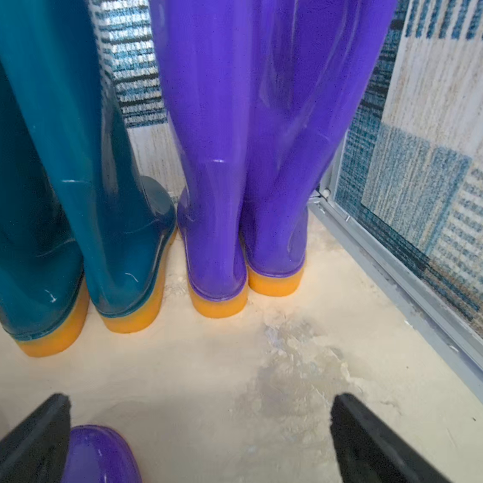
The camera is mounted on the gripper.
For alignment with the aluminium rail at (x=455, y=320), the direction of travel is right.
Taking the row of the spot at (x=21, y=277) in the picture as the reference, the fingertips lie below it.
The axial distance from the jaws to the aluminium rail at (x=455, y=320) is 16.8 centimeters.
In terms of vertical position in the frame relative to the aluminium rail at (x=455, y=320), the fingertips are further down.
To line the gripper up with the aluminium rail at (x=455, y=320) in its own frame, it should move 25.4 centimeters to the right and 9.8 centimeters down.
